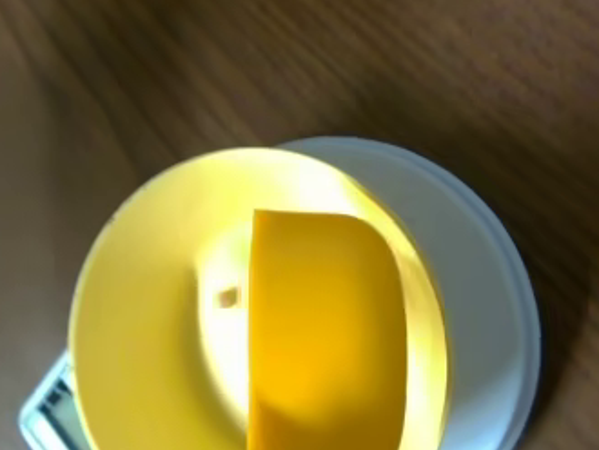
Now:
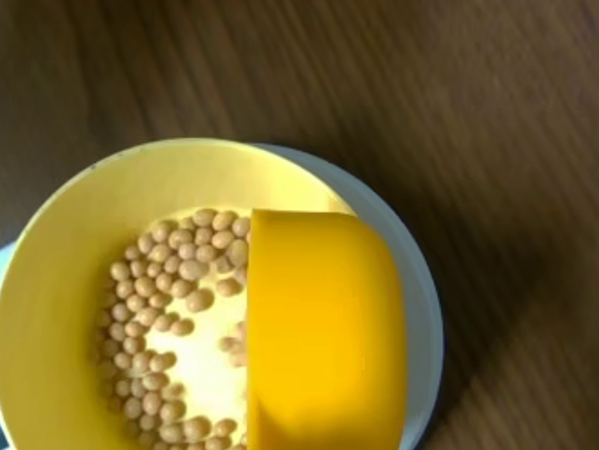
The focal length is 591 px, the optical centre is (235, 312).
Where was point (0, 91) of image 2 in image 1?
[62, 184]
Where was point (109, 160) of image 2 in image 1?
[125, 207]
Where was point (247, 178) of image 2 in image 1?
[250, 180]
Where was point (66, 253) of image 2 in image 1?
[122, 302]
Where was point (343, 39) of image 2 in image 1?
[334, 14]
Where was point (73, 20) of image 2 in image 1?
[99, 102]
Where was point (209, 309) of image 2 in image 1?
hidden
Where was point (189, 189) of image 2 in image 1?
[210, 209]
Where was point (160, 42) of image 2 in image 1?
[174, 89]
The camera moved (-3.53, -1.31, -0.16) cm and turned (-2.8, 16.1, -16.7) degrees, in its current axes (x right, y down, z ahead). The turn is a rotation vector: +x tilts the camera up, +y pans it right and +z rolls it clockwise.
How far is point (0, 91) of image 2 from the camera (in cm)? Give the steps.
In image 1: (62, 184)
Lens distortion: small
Without the rotation = (62, 184) rotated by (2.8, -16.1, 16.7) degrees = (-84, 58)
Disparity in x = -84 - 0 = -84 px
Pixels from centre = -84 - 235 = -319 px
Depth = (focal length · move right - pixels from centre · move ahead) / disparity = (591 · (-3.53) - (-319) · (-0.16)) / (-84) = (-2086.23 - 51.04) / (-84) = -2137.27 / (-84) = 25.4 cm
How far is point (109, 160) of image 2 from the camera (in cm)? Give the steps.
In image 1: (125, 207)
Lens distortion: small
Without the rotation = (125, 207) rotated by (2.8, -16.1, 16.7) degrees = (-17, 110)
Disparity in x = -17 - 109 = -126 px
Pixels from centre = -17 - 235 = -252 px
Depth = (focal length · move right - pixels from centre · move ahead) / disparity = (591 · (-3.53) - (-252) · (-0.16)) / (-126) = (-2086.23 - 40.32) / (-126) = -2126.55 / (-126) = 16.9 cm
